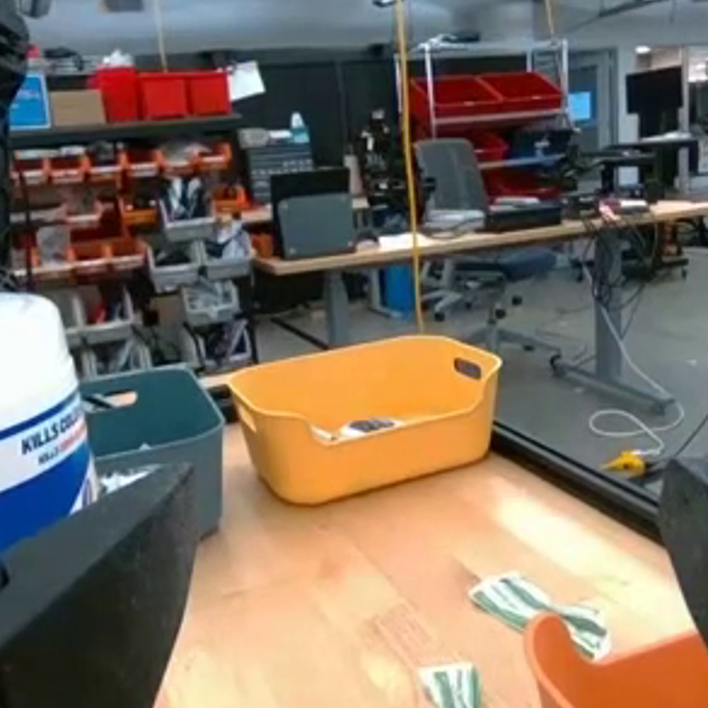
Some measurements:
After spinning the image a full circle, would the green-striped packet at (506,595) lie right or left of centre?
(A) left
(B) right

(B) right

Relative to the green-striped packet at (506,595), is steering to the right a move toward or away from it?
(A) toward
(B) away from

(A) toward

